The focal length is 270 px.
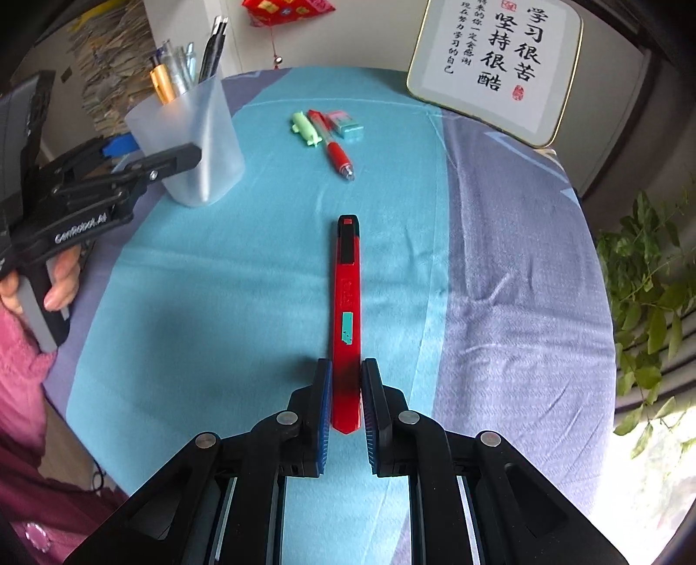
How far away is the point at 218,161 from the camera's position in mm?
168

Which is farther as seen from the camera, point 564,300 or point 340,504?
point 564,300

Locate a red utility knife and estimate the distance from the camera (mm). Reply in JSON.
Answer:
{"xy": [348, 296], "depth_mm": 139}

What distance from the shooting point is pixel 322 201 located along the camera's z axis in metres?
0.18

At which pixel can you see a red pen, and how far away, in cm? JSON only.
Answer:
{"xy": [335, 150], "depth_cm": 19.4}

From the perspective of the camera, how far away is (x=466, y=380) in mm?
121

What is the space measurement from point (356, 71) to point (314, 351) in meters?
0.43

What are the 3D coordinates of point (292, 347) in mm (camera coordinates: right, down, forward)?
(-27, 26, 133)

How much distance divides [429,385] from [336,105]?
0.29 metres

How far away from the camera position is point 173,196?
0.18 metres

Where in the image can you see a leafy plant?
(644, 278)

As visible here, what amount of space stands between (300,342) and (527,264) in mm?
154

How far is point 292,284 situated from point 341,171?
9.9cm

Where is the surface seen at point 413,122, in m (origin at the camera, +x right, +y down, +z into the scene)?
(0.070, -0.180, 0.228)

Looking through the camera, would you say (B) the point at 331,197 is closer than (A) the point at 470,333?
No

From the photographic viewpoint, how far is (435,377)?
4.85 inches

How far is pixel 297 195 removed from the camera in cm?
18.2

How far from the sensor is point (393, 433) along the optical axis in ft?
0.24

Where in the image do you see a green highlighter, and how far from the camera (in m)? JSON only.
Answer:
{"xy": [306, 127], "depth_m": 0.211}

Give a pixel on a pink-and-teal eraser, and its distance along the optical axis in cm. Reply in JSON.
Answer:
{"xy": [346, 124], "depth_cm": 21.2}

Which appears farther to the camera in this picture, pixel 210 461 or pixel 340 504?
pixel 340 504

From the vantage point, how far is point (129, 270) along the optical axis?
16.0 centimetres

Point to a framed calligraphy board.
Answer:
(500, 57)
